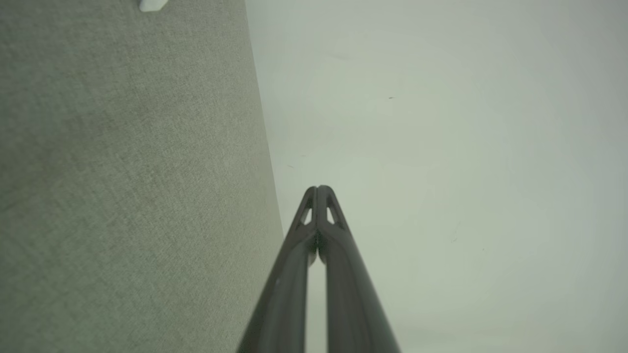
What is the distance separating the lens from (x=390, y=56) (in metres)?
0.450

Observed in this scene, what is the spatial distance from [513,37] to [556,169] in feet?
0.967

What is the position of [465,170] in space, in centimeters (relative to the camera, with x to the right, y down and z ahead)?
(33.5, -3.7, 51.7)

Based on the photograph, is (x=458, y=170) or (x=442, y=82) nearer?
(x=442, y=82)

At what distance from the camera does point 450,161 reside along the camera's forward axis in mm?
515

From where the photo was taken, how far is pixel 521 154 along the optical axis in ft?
1.592

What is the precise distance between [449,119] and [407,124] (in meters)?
0.081

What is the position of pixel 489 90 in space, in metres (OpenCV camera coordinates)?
(0.340, -0.186, 0.447)

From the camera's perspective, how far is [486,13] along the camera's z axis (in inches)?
15.77

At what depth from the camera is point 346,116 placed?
503 mm

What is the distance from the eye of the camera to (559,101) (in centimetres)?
43.7

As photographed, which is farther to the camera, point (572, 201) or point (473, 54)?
point (572, 201)

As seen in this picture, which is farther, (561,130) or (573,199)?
(573,199)

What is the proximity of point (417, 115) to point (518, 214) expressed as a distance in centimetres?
35.1

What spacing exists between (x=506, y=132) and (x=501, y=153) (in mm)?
44

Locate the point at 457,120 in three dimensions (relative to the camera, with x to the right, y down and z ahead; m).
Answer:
(0.291, -0.135, 0.475)

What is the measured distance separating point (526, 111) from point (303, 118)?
444mm

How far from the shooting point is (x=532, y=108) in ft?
1.472

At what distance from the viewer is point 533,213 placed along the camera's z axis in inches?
21.13

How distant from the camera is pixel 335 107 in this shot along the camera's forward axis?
1.632ft

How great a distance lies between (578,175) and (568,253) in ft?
0.727
